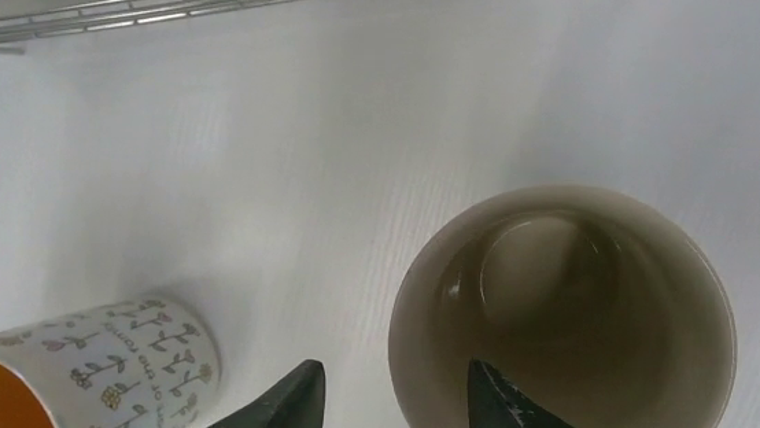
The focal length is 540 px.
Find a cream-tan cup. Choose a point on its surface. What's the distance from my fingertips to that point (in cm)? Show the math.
Where the fingertips would meet: at (393, 368), depth ≈ 14.9 cm
Cream-tan cup: at (570, 287), depth ≈ 27.2 cm
Forward = object depth − fingertip depth = 27.2 − 14.9 = 12.3 cm
Right of the fingertips ≈ 8.6 cm
Down from the fingertips ≈ -2.4 cm
Total distance = √(forward² + right² + down²) = √(12.3² + 8.6² + (-2.4)²) = 15.2 cm
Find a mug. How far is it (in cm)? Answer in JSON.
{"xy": [85, 393], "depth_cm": 22.6}
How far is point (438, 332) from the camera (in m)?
0.189
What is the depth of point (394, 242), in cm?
29.0
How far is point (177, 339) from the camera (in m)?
0.292
